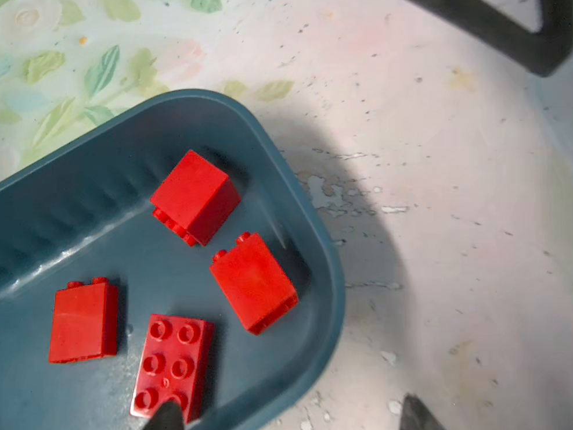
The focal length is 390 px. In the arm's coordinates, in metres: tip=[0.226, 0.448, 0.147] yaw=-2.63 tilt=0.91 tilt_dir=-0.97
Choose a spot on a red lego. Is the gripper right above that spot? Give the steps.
Red lego: pixel (194, 199)
Spot straight below the gripper: (297, 406)
Gap right in the image ≈ -0.058 m
Gap up in the image ≈ 0.098 m
Image right, in the arm's axes = (cos(yaw), sin(yaw)) = (cos(-2.63), sin(-2.63)) = (-0.872, -0.490)
Image up, in the arm's axes = (-sin(yaw), cos(yaw)) = (0.490, -0.872)
Move = gap right × image right + gap up × image up = -0.058 × (-0.872, -0.490) + 0.098 × (0.490, -0.872) = (0.099, -0.057) m
New position = tip + move = (0.226, 0.448) + (0.099, -0.057) = (0.325, 0.391) m
Distance to move = √(0.099² + (-0.057)²) = 0.114 m
Lined up (within 0.02 m)? 0.114 ≥ 0.02, so no
